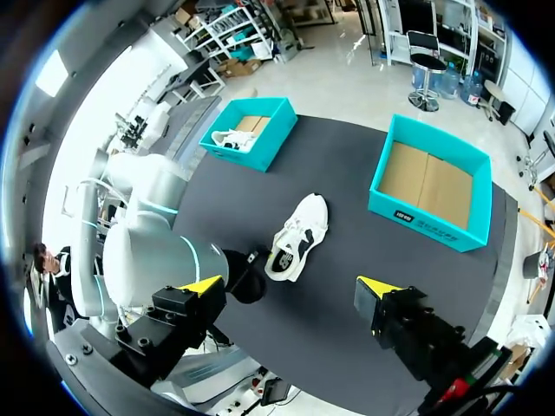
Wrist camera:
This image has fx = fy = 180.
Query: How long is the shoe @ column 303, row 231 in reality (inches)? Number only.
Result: 11.1
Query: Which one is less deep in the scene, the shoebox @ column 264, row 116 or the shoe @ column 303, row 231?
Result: shoe
